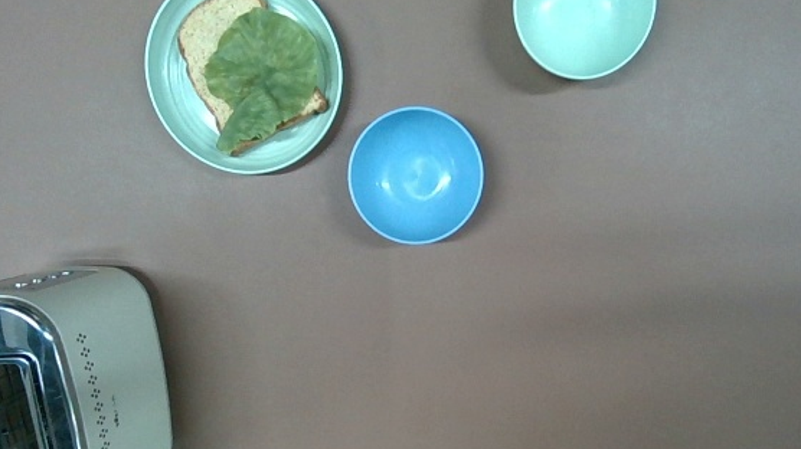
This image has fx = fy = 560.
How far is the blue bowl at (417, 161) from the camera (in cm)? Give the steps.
Real size ≈ 13.6 cm
Edge pixels: (416, 107), (416, 243)
Size in the image = 243 − 107 = 136 px
Depth = focal length × real size ÷ size in the image = 560 × 13.6 ÷ 136 = 56.0 cm
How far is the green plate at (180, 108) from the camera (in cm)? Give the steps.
Real size ≈ 19.8 cm
Edge pixels: (146, 69), (342, 69)
Size in the image = 342 − 146 = 196 px
Depth = focal length × real size ÷ size in the image = 560 × 19.8 ÷ 196 = 56.6 cm
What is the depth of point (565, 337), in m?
0.65
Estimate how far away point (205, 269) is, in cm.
63.0
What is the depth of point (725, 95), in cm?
59.3
